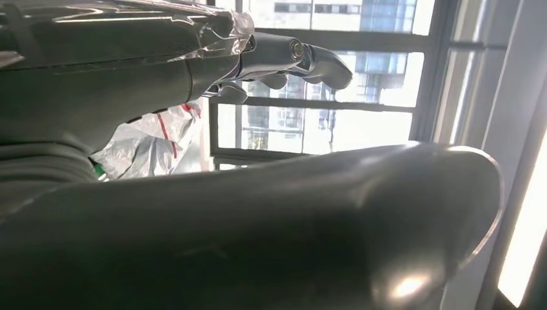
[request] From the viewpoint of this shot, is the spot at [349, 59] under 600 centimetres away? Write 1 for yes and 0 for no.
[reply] 1
